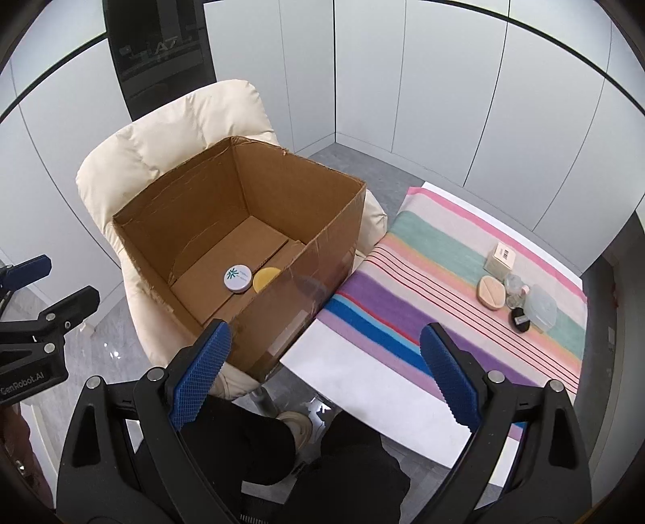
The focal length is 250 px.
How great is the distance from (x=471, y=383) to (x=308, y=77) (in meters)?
1.449

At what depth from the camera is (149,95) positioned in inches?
23.16

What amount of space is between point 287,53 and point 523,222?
1.478m

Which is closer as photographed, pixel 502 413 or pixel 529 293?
pixel 502 413

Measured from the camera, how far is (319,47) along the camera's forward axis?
100.2cm

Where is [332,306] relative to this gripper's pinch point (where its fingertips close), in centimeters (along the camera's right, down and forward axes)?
(1.3, 4.7, 27.1)

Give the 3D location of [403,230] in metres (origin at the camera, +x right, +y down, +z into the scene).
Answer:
(0.163, -0.050, 0.491)

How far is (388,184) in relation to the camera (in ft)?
4.322

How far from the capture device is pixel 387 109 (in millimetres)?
1178

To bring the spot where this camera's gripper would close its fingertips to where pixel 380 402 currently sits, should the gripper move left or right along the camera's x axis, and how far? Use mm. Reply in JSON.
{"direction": "right", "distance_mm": 80}

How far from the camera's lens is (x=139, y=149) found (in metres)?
0.420

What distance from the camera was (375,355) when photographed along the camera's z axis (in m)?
0.351

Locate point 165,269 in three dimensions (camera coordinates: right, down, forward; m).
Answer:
(-0.330, 0.030, 0.439)

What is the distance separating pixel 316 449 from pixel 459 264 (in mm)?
675

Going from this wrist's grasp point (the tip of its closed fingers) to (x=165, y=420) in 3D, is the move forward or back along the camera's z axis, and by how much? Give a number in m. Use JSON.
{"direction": "back", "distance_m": 0.082}

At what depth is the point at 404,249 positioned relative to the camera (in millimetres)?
464

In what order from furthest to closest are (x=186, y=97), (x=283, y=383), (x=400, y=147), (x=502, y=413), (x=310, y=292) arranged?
(x=400, y=147) → (x=283, y=383) → (x=186, y=97) → (x=310, y=292) → (x=502, y=413)

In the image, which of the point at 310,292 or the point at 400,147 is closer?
the point at 310,292

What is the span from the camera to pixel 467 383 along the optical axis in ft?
0.212

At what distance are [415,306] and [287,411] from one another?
1.814 ft

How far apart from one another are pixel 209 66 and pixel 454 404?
1.132 metres

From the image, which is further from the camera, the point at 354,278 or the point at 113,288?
the point at 113,288

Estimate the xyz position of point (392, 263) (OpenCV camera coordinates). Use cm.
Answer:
(12.5, 1.6, 44.5)

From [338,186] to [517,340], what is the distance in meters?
0.426

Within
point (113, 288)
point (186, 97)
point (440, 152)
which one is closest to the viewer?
point (186, 97)

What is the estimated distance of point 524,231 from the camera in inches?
40.27

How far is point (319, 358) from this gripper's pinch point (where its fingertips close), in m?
0.253
